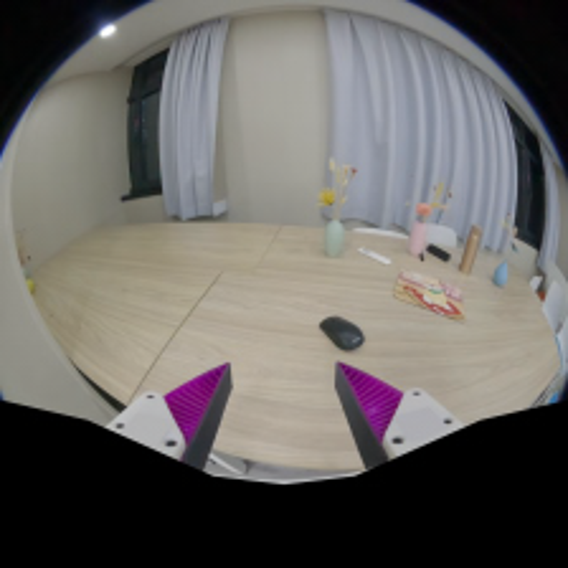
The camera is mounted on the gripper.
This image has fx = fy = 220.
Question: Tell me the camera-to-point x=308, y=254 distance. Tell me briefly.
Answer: Its depth is about 804 mm.

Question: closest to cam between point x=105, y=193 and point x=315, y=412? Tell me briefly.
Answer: Looks like point x=315, y=412.

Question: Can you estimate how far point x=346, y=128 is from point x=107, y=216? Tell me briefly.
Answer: My estimate is 1941 mm.

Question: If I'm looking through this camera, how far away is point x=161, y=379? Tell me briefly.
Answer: The depth is 353 mm.

